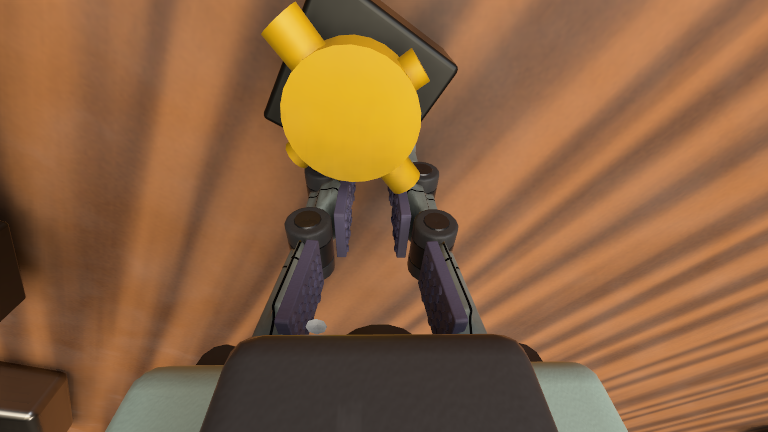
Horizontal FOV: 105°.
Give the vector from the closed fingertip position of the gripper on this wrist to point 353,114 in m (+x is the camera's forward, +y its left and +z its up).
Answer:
(-0.055, 0.003, 0.010)

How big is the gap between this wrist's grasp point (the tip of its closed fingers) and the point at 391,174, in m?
0.04

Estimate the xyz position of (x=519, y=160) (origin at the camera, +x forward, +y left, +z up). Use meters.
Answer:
(0.156, -0.072, 0.029)

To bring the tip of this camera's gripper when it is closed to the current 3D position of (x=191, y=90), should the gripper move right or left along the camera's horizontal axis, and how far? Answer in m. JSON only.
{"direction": "left", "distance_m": 0.080}

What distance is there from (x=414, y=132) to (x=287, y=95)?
0.04 m

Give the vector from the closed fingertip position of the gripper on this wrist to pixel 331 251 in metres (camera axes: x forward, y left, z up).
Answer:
(-0.037, 0.013, -0.031)

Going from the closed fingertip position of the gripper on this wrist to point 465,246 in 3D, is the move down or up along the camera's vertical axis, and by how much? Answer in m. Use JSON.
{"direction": "down", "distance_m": 0.039}

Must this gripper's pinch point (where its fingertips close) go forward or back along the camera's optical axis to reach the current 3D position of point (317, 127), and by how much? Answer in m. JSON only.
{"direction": "back", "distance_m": 0.053}

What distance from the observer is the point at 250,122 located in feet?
0.46

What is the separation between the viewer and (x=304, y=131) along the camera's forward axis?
0.283ft

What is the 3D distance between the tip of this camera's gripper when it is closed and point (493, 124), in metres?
0.06

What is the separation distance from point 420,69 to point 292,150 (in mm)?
45

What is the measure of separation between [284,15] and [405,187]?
58mm

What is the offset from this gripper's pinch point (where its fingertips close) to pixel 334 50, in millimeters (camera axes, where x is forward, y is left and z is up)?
(-66, 7, 22)

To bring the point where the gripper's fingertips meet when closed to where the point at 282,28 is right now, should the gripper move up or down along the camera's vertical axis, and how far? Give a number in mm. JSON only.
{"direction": "up", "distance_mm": 26}

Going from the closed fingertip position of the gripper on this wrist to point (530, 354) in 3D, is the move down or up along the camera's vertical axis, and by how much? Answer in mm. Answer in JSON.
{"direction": "down", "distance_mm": 45}

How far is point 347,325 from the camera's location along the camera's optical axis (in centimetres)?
25.9

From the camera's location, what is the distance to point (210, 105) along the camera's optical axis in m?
0.14

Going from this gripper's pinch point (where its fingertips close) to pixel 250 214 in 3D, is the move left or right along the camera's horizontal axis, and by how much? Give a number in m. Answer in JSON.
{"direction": "left", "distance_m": 0.074}

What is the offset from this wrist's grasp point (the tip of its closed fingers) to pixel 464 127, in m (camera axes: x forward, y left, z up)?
(0.005, -0.045, 0.024)
